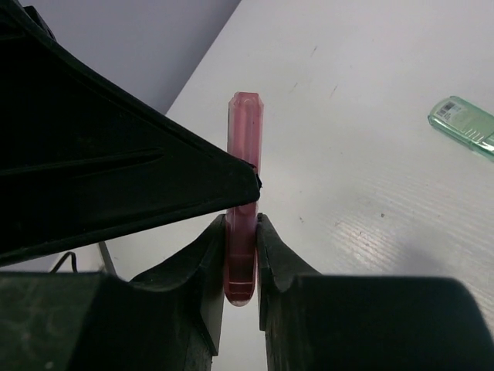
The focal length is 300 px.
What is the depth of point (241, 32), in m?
0.553
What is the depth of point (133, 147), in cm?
9.6
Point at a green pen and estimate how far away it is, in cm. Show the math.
Position in the image: (463, 124)
Endpoints: (458, 141), (477, 106)
Size in the image = √((477 - 458)² + (141 - 106)²) = 40 px
True size ≈ 2.8 cm
Distance = focal length · true size / size in the image = 300 · 2.8 / 40 = 21.0 cm
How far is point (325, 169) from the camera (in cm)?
30.1
